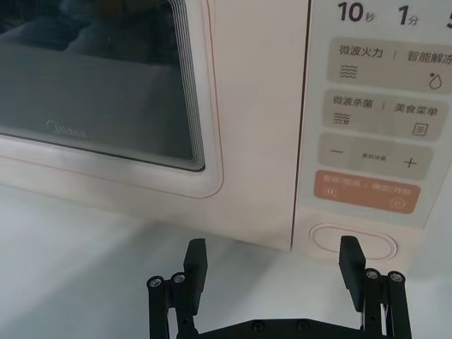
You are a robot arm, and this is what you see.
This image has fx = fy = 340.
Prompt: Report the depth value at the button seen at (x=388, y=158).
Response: 0.179 m.

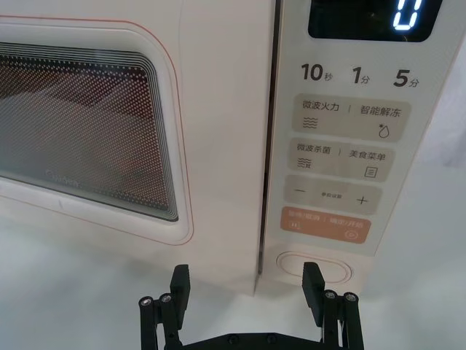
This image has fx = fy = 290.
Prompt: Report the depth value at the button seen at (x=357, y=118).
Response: 0.151 m.

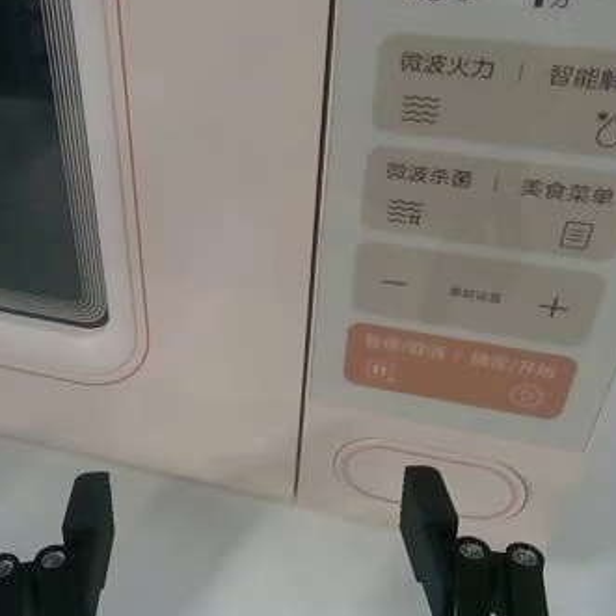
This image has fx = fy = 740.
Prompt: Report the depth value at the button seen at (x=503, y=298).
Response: 0.179 m.

